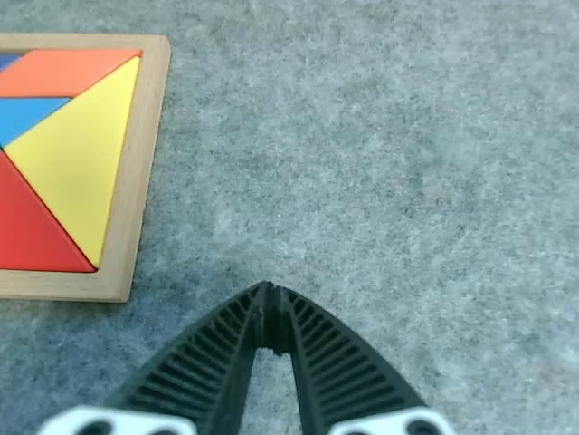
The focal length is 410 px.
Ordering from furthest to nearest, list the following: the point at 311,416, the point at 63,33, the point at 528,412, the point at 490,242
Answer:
the point at 63,33 → the point at 490,242 → the point at 528,412 → the point at 311,416

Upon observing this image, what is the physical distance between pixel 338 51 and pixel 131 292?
14.0 centimetres

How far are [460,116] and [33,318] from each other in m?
0.19

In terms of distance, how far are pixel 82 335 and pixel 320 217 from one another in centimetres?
10.0

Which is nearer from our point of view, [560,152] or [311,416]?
[311,416]

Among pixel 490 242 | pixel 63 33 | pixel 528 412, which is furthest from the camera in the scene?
pixel 63 33

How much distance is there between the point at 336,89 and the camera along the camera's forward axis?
0.18m

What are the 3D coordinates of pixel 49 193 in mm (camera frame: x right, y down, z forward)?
(-98, -9, 160)

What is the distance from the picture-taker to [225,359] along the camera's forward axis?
9.6cm

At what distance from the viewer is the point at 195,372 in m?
0.09

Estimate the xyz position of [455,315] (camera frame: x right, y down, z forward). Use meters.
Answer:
(0.058, 0.036, 0.152)

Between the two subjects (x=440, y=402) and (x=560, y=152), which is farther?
(x=560, y=152)

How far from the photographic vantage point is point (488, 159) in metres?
0.17

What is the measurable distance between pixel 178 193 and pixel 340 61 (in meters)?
0.10

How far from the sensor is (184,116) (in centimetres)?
18.2

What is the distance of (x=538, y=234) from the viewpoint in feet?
0.53

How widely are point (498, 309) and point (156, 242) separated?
0.13m

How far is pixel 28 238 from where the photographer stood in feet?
0.51

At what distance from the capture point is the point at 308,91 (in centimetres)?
18.5

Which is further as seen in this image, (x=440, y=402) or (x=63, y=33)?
(x=63, y=33)

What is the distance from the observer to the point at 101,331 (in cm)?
15.2

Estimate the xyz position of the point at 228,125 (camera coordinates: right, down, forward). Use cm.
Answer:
(-3.2, -4.1, 18.0)

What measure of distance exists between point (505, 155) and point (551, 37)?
0.07 meters
